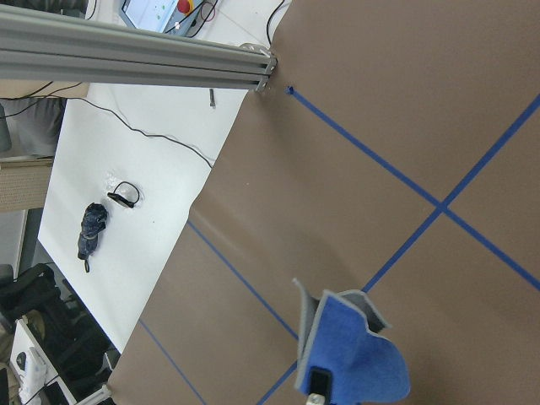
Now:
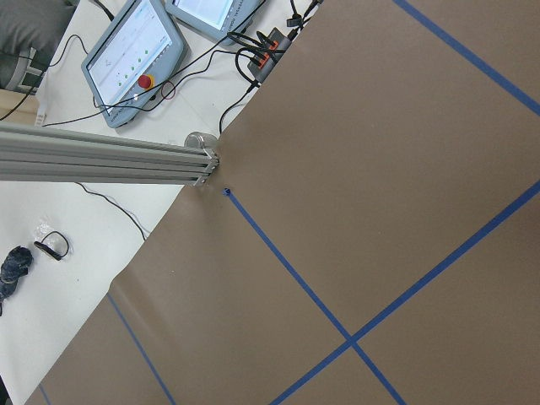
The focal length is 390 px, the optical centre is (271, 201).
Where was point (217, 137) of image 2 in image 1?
[266, 45]
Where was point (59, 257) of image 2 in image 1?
[132, 204]
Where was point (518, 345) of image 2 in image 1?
out of view
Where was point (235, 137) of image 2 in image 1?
[290, 31]
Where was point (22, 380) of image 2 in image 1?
[120, 323]
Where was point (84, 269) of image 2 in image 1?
[158, 210]
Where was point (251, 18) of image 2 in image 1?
out of view
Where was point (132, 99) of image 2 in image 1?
[173, 28]
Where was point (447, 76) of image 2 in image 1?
out of view
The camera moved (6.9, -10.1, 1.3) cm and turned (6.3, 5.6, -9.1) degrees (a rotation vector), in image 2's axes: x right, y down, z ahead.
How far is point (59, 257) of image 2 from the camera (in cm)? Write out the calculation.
In image 1: (132, 204)
Lens distortion: small
With the camera's turn undone = (132, 204) rotated by (-6.3, -5.6, 9.1) degrees = (85, 222)
Shift in y = 222 - 257 = -35 px
Pixels from centre = 222 - 201 = 21 px
Depth = (focal length * move down - pixels from centre * move ahead) / shift = (390 * (-10.1) - 21 * 1.3) / (-35) = (-3939 - 27.3) / (-35) = -3966.3 / (-35) = 113.3 cm
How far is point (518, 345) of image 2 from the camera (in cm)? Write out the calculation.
In image 1: out of view, so can't triangulate
Depth ~ 48.2 cm
